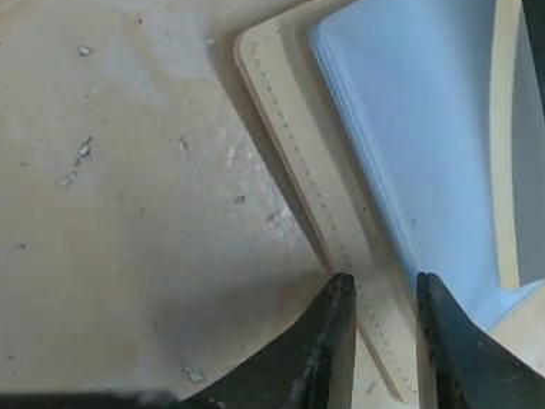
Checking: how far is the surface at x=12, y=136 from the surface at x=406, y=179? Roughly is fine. 8 centimeters
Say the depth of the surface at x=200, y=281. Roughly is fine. 14 centimeters
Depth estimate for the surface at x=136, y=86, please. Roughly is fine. 13 centimeters
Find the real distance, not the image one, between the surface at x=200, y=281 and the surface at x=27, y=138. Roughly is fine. 4 centimeters
